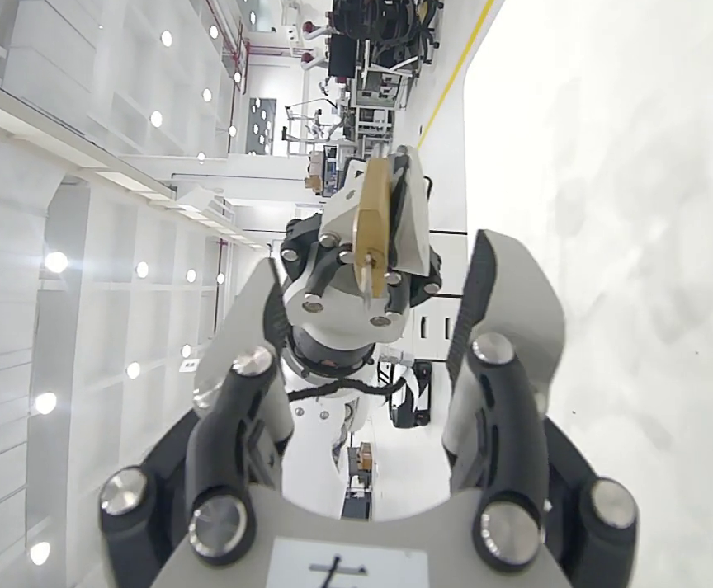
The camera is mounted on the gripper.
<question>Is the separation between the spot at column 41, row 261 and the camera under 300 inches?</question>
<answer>yep</answer>
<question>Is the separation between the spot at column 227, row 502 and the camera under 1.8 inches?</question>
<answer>nope</answer>
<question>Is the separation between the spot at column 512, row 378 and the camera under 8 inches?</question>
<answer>yep</answer>
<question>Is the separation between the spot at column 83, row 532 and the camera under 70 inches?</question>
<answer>nope</answer>
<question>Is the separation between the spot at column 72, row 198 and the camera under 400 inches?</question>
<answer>yep</answer>
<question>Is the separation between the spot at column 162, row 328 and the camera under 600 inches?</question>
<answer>yep</answer>
